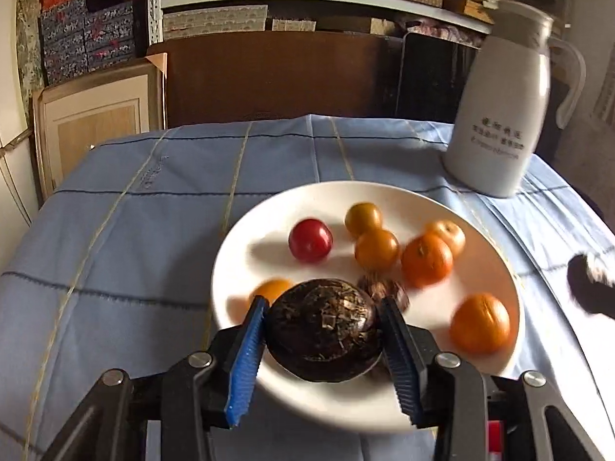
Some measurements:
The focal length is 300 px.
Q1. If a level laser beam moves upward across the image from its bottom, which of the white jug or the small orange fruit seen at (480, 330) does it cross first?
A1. the small orange fruit

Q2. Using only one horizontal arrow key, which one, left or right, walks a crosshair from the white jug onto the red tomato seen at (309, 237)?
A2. left

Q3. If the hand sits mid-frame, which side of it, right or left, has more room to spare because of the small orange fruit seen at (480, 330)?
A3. left

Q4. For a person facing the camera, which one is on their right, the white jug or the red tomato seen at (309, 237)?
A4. the red tomato

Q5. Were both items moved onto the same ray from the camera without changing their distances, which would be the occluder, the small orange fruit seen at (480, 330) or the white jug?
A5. the small orange fruit

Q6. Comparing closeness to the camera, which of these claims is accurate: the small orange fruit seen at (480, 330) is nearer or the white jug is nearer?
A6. the small orange fruit is nearer

